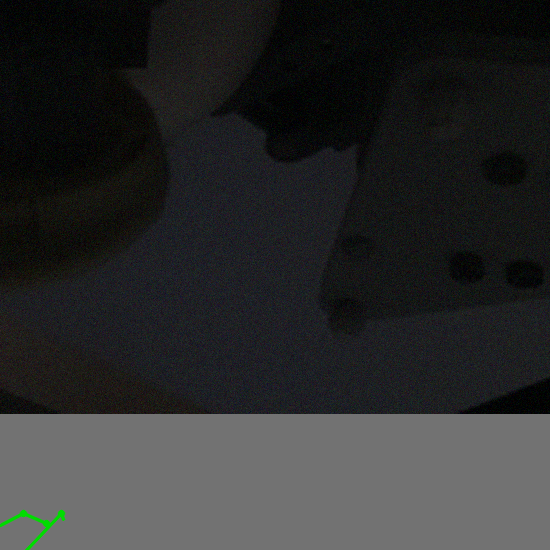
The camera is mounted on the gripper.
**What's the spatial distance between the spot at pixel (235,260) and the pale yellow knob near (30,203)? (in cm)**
around 27 centimeters

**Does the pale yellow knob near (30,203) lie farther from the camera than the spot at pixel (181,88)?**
no

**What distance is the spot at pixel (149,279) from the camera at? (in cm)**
around 37 centimeters

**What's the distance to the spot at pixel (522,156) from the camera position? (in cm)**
around 9 centimeters

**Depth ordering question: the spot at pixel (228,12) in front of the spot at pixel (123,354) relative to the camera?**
yes

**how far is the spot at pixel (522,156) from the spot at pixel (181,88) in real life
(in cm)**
around 6 centimeters

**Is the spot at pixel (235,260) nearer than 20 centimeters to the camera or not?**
no

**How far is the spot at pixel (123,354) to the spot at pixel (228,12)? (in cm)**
around 32 centimeters

